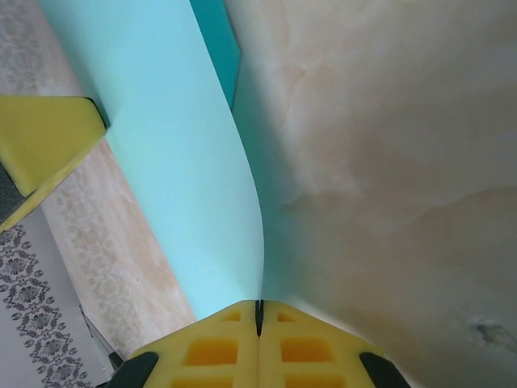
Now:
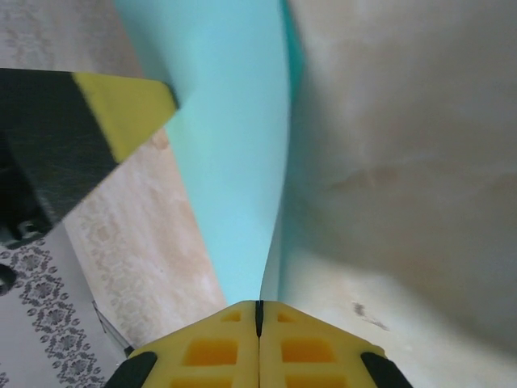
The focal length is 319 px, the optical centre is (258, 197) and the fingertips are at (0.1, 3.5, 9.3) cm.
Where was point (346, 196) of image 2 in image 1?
[295, 217]
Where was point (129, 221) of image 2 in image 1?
[107, 228]
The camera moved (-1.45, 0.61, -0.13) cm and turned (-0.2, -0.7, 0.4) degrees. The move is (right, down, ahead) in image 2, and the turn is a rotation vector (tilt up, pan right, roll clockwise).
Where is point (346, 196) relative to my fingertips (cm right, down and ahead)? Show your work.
In image 1: (295, 217)
Lens distortion: small
Without the rotation = (295, 217) rotated by (0.2, 0.7, -0.4) degrees = (299, 216)
Shift in x = 299 - 346 = -47 px
Pixels from centre = 299 - 258 = 41 px
Depth = (focal length * move right - pixels from centre * move ahead) / shift = (319 * (-1.45) - 41 * (-0.13)) / (-47) = (-462.55 - (-5.33)) / (-47) = -457.22 / (-47) = 9.7 cm
Right of the camera = (x - centre x) * depth / focal length = (346 - 258) * 9.7 / 319 = 2.7 cm
Down from the camera = (y - centre y) * depth / focal length = (196 - 197) * 9.7 / 319 = 0.0 cm
From the fingertips = (right, down, depth) - fingertips = (2.7, 0.0, 9.7) - (0.1, 3.5, 9.3) = (2.6, -3.5, 0.4) cm
Is that point where the fingertips would close? no
